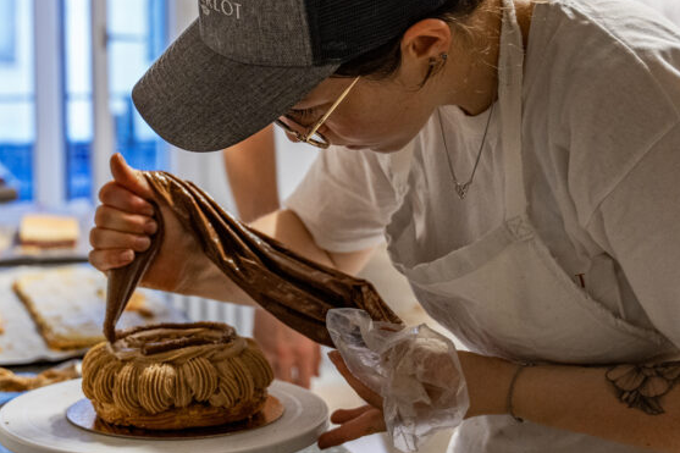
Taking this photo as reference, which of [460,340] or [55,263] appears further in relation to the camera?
[55,263]

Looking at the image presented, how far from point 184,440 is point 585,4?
58 centimetres

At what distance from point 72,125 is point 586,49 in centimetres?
472

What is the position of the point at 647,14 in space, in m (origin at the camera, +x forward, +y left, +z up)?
(1.17, -0.30, 0.21)

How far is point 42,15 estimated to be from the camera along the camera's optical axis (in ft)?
17.6

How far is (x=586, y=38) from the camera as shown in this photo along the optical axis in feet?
3.70

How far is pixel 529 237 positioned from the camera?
1.19 m

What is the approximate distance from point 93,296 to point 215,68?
1.09 m

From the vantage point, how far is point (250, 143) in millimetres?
2084

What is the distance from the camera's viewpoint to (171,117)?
109 cm

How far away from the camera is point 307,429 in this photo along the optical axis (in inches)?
47.2

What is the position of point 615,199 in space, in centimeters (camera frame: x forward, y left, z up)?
(106, -24, 2)

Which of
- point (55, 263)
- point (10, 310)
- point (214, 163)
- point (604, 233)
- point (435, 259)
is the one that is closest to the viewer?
point (604, 233)

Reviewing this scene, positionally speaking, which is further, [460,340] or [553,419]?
[460,340]

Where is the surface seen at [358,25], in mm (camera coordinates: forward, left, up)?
(991, -15, 168)

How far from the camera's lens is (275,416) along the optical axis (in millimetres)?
1262

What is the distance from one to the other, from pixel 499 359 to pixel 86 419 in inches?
17.1

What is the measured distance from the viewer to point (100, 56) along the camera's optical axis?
5441mm

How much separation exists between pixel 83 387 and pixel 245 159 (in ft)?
2.91

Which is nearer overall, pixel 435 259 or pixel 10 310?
pixel 435 259

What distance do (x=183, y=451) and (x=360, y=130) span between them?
1.15 ft

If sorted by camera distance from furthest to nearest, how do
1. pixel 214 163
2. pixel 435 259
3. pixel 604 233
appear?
pixel 214 163 > pixel 435 259 > pixel 604 233

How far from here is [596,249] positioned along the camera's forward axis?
1157 millimetres
